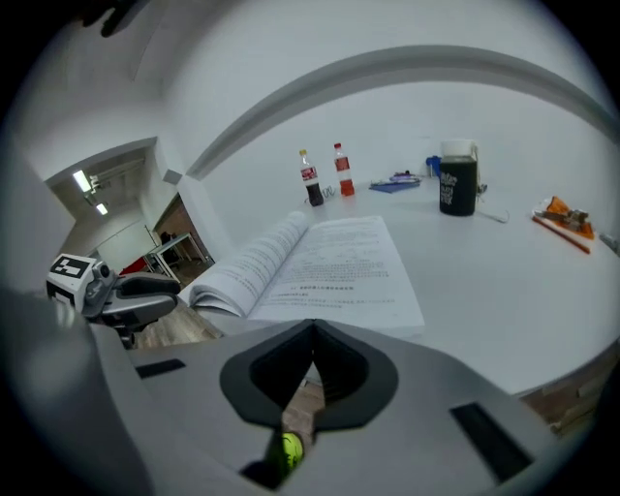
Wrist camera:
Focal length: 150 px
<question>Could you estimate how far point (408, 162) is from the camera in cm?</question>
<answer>Its depth is about 69.8 cm.</answer>
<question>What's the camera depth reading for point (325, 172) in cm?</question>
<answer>The depth is 95.0 cm.</answer>
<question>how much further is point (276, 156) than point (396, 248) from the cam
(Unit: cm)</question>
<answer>About 81.4 cm.</answer>
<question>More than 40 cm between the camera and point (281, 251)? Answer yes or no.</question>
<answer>No.</answer>
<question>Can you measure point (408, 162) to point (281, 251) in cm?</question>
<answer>About 91.6 cm apart.</answer>
